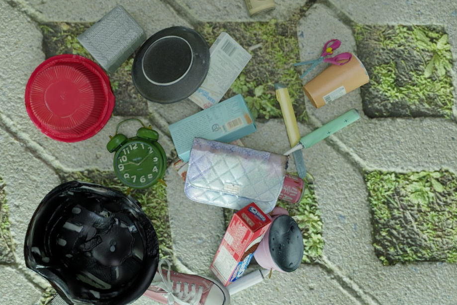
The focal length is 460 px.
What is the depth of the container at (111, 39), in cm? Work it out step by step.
Edges: (92, 56), (134, 19)
Actual size ≈ 11.7 cm
Size in pixels = √((134 - 92)² + (56 - 19)²) = 56 px
Distance from the camera = focal length · actual size / size in pixels = 460 · 11.7 / 56 = 96.1 cm
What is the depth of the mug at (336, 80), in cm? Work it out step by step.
Edges: (307, 97), (363, 65)
Actual size ≈ 13.8 cm
Size in pixels = √((363 - 307)² + (97 - 65)²) = 64 px
Distance from the camera = focal length · actual size / size in pixels = 460 · 13.8 / 64 = 99.2 cm
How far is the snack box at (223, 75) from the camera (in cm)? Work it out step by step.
Edges: (237, 43), (194, 103)
Actual size ≈ 15.8 cm
Size in pixels = √((237 - 194)² + (103 - 43)²) = 74 px
Distance from the camera = focal length · actual size / size in pixels = 460 · 15.8 / 74 = 98.2 cm
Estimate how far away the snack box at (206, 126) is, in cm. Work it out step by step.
Edges: (174, 144), (249, 111)
Actual size ≈ 17.4 cm
Size in pixels = √((249 - 174)² + (144 - 111)²) = 82 px
Distance from the camera = focal length · actual size / size in pixels = 460 · 17.4 / 82 = 97.6 cm
